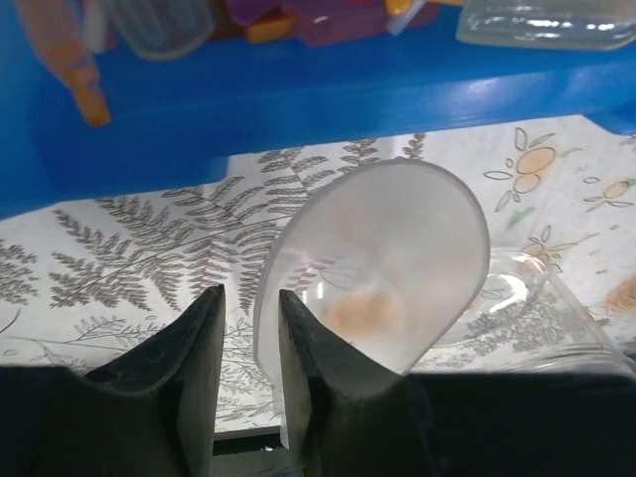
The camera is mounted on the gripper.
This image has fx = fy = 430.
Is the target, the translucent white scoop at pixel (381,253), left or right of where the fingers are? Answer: Right.
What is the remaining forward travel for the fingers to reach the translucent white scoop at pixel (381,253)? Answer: 2.6 centimetres.
